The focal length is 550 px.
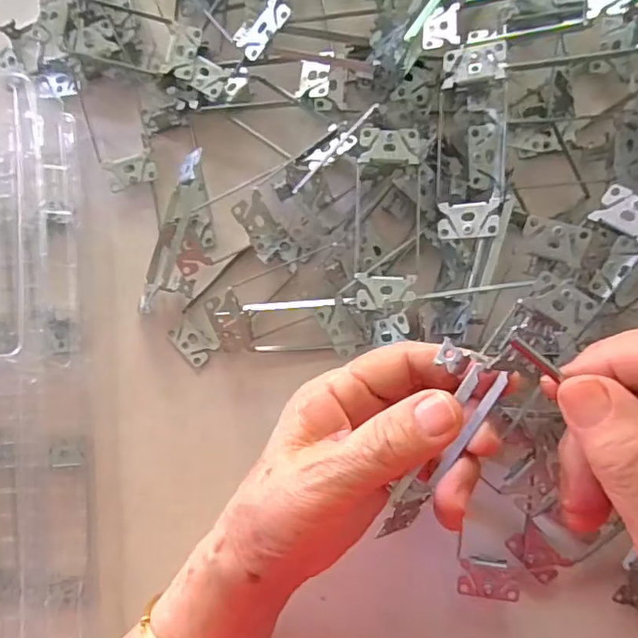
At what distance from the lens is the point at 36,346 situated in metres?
0.335

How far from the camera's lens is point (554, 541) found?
311 millimetres

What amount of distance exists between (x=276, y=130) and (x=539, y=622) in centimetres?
34.7

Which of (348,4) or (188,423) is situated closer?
(188,423)

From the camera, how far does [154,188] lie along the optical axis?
14.58 inches

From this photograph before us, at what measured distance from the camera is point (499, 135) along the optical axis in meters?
0.321

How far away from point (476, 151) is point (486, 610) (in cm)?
26.1

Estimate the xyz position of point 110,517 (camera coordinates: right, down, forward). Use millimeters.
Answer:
(-133, 126, 329)

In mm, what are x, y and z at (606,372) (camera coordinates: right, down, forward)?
(100, 19, 199)

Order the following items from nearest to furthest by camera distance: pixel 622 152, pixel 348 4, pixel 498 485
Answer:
pixel 498 485
pixel 622 152
pixel 348 4

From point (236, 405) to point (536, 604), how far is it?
8.30 inches

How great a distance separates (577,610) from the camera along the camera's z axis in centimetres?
30.8

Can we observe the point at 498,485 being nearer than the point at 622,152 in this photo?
Yes

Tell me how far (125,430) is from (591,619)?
29.6 cm

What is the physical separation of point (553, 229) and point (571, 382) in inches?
5.42

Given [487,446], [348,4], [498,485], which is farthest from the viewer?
[348,4]

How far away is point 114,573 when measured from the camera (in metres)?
0.323

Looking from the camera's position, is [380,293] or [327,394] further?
[380,293]

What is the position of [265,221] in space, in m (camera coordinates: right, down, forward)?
(-0.033, -0.058, 0.337)

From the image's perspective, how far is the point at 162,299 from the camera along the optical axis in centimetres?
35.3

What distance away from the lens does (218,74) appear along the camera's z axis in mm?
360

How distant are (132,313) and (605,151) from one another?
1.005 feet

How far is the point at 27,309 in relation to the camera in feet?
1.091
